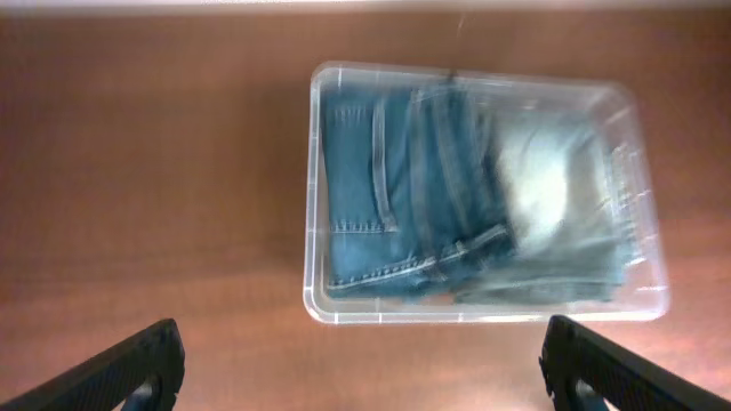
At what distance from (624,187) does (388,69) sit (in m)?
0.38

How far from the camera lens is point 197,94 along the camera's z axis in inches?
21.57

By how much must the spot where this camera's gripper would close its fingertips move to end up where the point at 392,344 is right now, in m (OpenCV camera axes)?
(0.034, 0.146, 0.389)

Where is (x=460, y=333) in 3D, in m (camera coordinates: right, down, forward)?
(0.126, 0.172, 0.500)

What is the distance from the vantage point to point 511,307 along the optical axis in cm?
39.6

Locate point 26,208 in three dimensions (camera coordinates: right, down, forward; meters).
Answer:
(-0.439, 0.002, 0.474)

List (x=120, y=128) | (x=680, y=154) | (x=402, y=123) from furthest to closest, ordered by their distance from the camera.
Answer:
(x=680, y=154), (x=120, y=128), (x=402, y=123)

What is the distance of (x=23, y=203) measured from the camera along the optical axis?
475mm

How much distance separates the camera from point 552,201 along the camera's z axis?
1.518 feet

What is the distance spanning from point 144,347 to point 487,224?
0.38 metres

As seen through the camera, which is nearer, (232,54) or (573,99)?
(573,99)

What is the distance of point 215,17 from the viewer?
58.8 cm

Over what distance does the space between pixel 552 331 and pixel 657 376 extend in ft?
0.10

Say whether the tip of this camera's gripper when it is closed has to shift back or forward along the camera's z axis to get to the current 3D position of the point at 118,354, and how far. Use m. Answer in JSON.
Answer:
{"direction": "back", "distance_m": 0.022}

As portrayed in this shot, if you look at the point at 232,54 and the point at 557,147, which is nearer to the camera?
the point at 557,147

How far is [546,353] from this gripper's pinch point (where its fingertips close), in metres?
0.05

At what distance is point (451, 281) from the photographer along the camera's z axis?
0.40 meters

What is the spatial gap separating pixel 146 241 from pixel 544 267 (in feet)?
1.62

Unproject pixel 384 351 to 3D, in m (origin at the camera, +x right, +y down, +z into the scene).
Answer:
(0.022, 0.188, 0.481)

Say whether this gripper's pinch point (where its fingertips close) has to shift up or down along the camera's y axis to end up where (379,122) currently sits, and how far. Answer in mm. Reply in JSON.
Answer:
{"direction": "up", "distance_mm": 131}

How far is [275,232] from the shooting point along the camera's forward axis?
0.51 metres

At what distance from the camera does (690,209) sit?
23.72 inches

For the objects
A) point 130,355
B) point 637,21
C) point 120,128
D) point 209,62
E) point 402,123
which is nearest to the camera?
point 130,355

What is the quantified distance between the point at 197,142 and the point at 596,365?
55.2cm

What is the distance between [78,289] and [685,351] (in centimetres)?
83.3

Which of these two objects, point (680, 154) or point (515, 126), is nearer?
point (515, 126)

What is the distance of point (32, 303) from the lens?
17.49 inches
